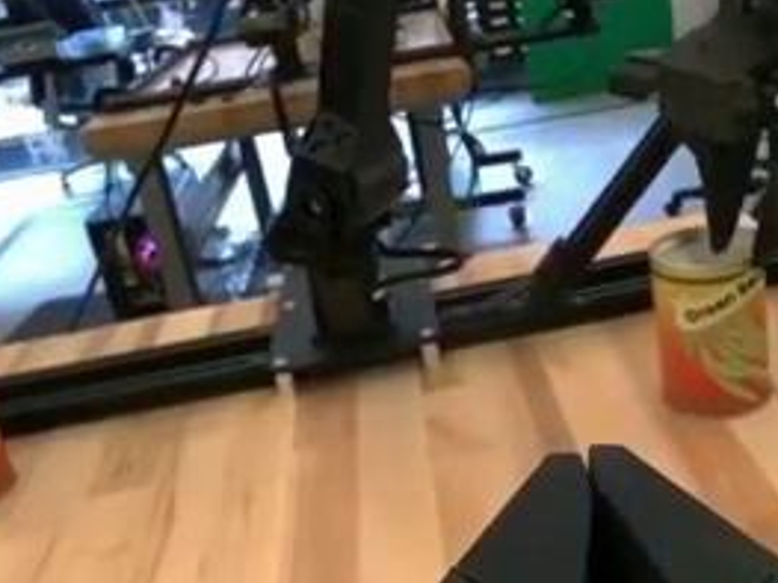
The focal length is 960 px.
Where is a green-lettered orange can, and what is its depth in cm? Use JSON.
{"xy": [714, 338], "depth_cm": 55.5}
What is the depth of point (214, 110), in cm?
186.1
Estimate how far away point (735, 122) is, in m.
0.484
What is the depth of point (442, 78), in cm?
168.6
